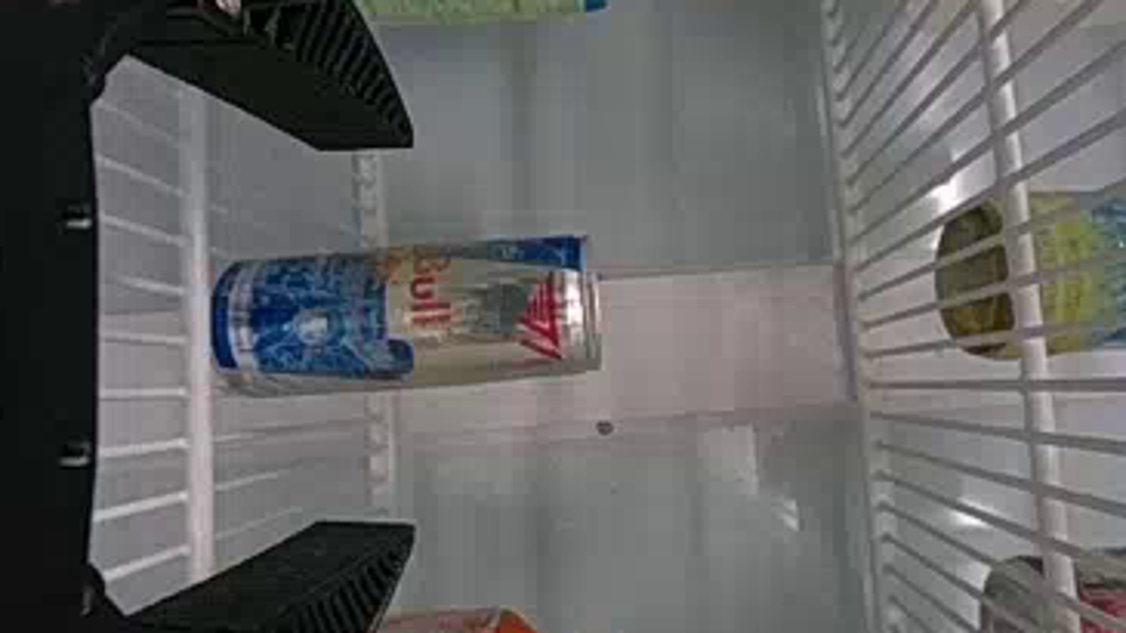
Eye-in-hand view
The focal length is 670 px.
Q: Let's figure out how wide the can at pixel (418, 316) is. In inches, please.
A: 2.0 in
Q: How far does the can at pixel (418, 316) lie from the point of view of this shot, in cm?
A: 22.9 cm
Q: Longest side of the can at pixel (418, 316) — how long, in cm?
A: 13.3 cm
